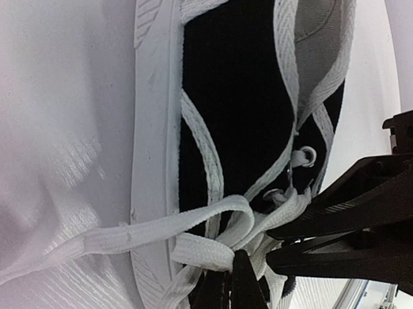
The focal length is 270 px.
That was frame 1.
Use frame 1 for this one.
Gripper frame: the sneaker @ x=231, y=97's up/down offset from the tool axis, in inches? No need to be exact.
Up by 2 in.
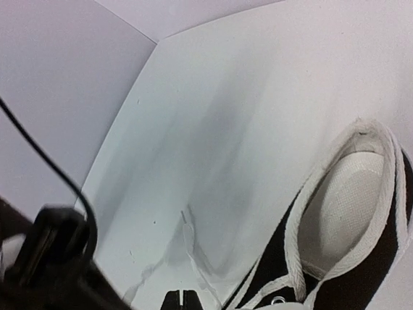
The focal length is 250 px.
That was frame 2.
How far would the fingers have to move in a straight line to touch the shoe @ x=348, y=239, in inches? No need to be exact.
4 in.
